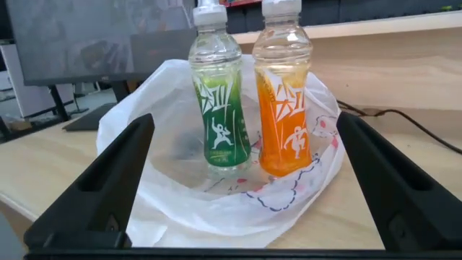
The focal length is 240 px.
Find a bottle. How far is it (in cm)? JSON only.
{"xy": [215, 53], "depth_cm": 27.7}
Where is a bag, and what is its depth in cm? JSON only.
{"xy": [195, 211], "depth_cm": 24.8}
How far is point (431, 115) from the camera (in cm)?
44.5
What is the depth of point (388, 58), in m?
0.466
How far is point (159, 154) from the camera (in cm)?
35.6
